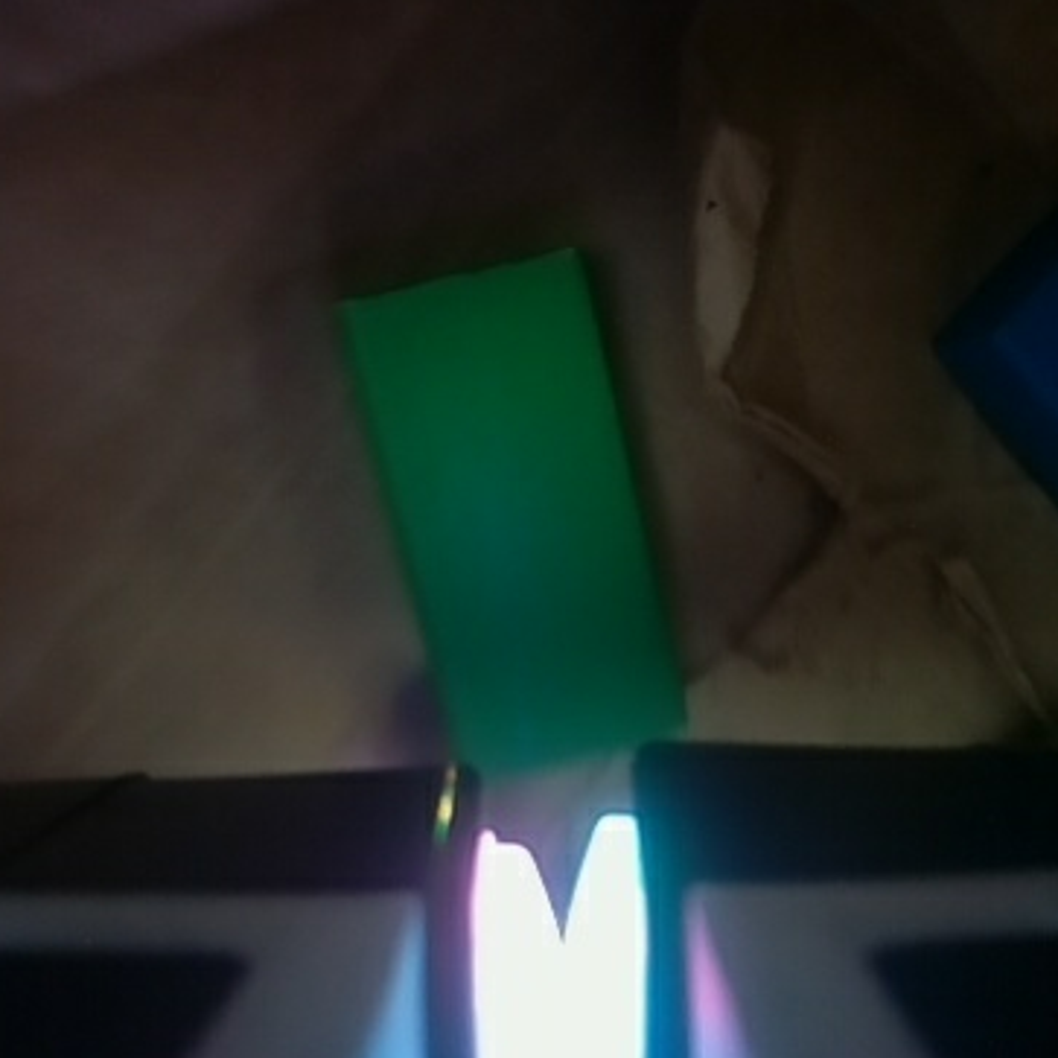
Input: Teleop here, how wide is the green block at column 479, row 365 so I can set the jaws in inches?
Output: Around 0.9 inches.
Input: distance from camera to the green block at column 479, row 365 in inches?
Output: Around 3.7 inches.
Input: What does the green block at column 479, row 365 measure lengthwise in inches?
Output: Around 2.0 inches.
